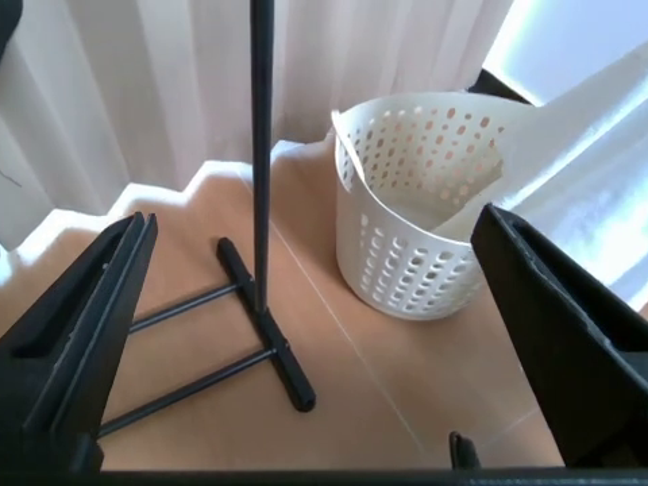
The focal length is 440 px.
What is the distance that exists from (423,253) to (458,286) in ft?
0.408

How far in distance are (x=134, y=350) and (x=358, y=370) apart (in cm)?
43.0

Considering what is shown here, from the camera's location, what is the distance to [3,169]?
29.76 inches

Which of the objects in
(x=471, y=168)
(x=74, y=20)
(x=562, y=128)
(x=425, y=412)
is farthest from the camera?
(x=471, y=168)

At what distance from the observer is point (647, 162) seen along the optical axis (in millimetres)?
480

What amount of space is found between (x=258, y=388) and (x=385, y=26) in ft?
2.827

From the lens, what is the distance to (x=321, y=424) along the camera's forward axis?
2.574 ft

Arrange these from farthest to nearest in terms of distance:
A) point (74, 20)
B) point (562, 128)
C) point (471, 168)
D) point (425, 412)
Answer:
1. point (471, 168)
2. point (425, 412)
3. point (74, 20)
4. point (562, 128)

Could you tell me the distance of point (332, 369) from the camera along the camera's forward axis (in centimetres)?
84.8

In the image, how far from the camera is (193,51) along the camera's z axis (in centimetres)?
87.2

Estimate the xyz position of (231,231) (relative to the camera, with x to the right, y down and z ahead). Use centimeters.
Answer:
(-21.7, -2.8, 101.7)

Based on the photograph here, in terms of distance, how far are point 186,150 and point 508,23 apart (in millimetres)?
959

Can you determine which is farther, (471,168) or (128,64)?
(471,168)

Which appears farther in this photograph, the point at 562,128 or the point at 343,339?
the point at 343,339

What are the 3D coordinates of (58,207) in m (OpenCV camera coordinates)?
(-0.587, -0.080, 0.925)

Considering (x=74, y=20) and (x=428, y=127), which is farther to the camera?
(x=428, y=127)

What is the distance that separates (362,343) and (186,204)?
0.528 meters

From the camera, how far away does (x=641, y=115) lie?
47.3cm

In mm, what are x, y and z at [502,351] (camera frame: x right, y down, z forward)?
(352, 216, 916)

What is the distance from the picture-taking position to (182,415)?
0.761 meters

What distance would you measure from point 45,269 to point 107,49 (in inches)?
19.08

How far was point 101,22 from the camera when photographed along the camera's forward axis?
695 mm

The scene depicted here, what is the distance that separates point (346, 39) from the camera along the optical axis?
1.026 meters
